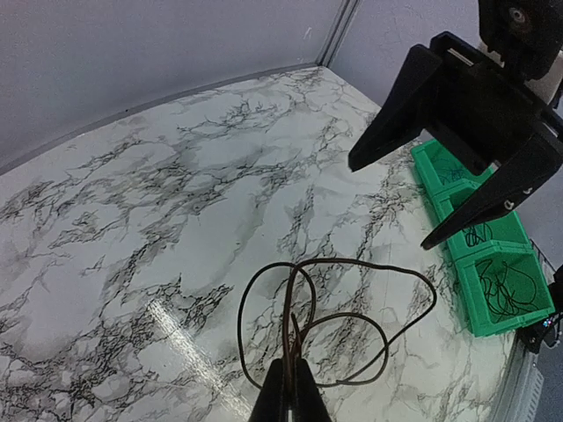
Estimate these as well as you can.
Input: Along the viewing direction, how far away is the spot at (218,174)?
Output: Around 0.393m
Input: Where along the depth axis is the spot at (206,377), counting from the camera?
Output: Around 0.248m
Input: Next: the spot at (217,25) or the spot at (432,53), which is closer to the camera?
Output: The spot at (432,53)
Input: Need depth of the spot at (440,336) from the camera.
Output: Around 0.344m
